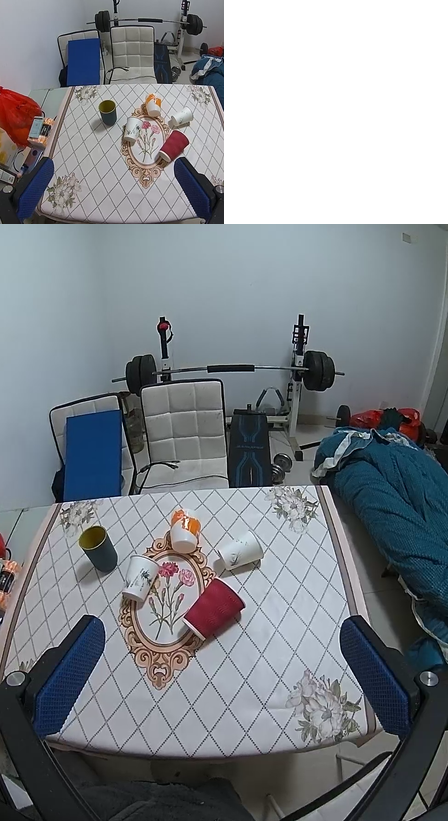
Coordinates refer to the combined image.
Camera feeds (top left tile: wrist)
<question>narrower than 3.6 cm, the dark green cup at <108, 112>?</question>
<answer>No</answer>
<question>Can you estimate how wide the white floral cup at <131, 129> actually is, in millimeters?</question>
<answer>Approximately 59 mm</answer>
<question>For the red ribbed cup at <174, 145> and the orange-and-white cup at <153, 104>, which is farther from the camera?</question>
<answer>The orange-and-white cup</answer>
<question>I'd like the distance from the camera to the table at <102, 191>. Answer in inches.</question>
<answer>Approximately 19.7 in</answer>
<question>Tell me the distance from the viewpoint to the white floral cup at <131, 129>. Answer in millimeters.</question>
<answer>Approximately 583 mm</answer>
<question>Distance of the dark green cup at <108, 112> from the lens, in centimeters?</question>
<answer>Approximately 64.7 cm</answer>
